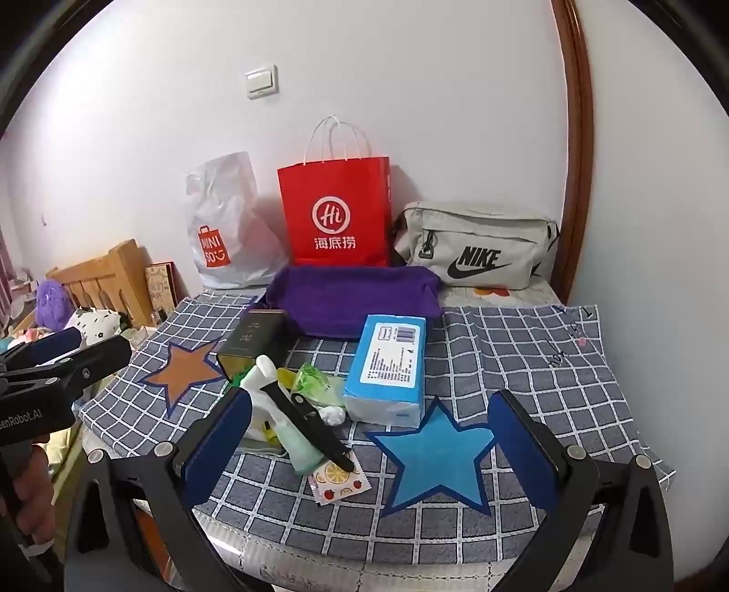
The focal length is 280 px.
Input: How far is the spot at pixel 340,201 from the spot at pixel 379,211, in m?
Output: 0.086 metres
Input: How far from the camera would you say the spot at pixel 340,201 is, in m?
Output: 0.561 metres
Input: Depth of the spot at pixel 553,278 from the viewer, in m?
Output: 0.689 metres
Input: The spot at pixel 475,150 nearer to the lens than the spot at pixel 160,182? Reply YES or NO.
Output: YES
